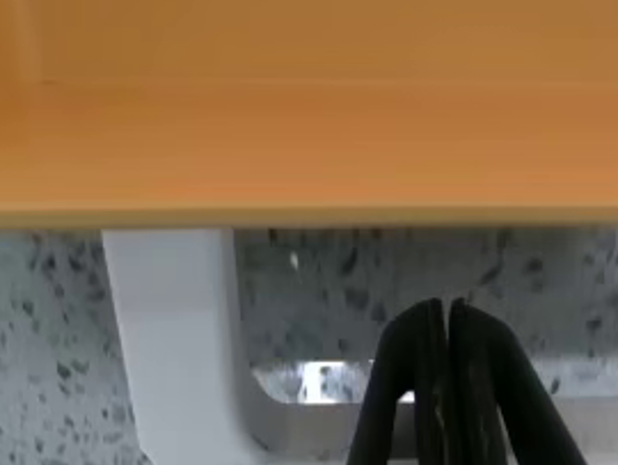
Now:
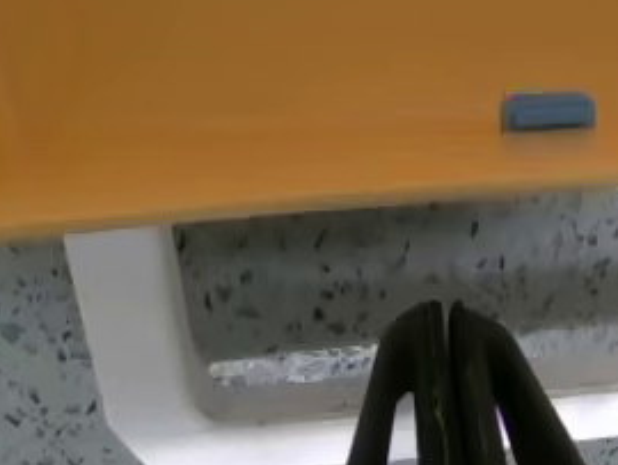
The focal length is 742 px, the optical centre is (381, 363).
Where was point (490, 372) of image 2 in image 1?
on the gripper
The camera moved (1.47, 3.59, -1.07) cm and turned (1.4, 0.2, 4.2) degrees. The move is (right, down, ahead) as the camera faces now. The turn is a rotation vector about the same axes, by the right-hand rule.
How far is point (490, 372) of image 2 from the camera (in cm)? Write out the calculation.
Match in image 1: it moves with the camera, so can't triangulate
Estimated depth ≈ 10.9 cm
